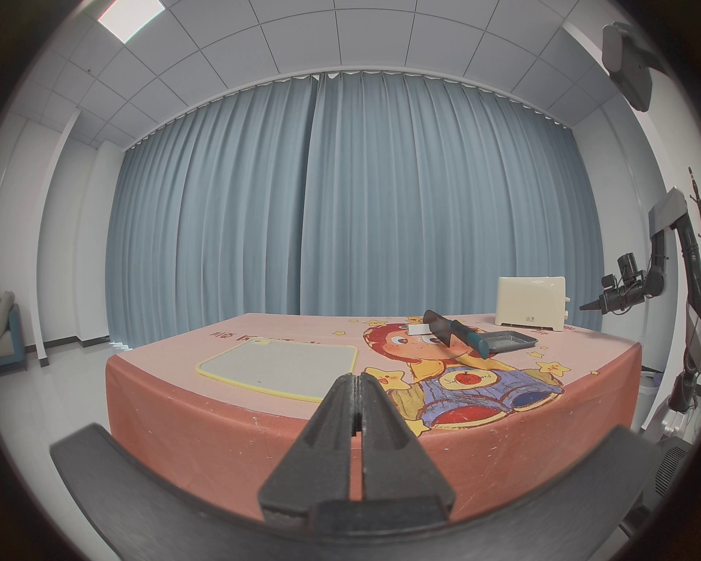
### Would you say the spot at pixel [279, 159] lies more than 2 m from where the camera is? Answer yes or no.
no

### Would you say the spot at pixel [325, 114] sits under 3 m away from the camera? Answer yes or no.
yes

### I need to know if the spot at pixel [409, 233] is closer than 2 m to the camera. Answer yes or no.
yes

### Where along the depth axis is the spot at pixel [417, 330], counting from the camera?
The spot at pixel [417, 330] sits 0.49 m from the camera.

